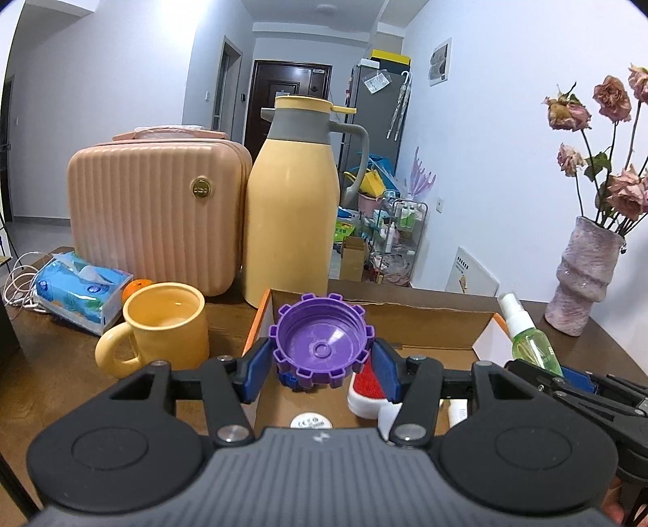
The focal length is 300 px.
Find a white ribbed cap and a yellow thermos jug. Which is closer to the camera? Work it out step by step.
White ribbed cap: at (518, 321), depth ~ 19.4 cm
Yellow thermos jug: at (293, 183), depth ~ 37.7 cm
Compare the depths: 19.4 < 37.7
Closer to the camera: white ribbed cap
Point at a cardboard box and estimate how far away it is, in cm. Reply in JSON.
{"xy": [448, 335], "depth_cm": 39.9}
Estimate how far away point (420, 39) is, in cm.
209.2
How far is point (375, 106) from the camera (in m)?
2.531
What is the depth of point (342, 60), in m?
3.638
